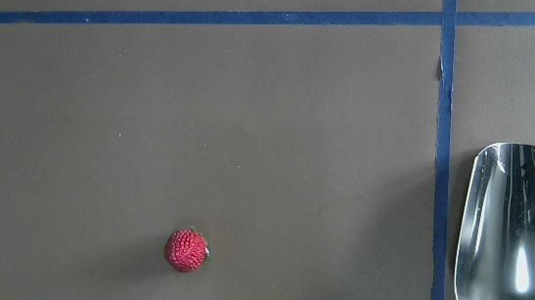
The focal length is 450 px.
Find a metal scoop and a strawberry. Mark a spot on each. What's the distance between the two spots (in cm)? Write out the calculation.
Metal scoop: pixel (529, 279), depth ≈ 31.4 cm
Strawberry: pixel (186, 247), depth ≈ 33.8 cm
Gap across the image ≈ 24.6 cm
Depth gap = 33.8 - 31.4 = 2.4 cm
Straight-line distance = √(gap across the image² + depth gap²) = √(24.6² + 2.4²) = 24.7 cm
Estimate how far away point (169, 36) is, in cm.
36.1
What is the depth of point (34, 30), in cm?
37.2
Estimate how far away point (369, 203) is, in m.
0.349
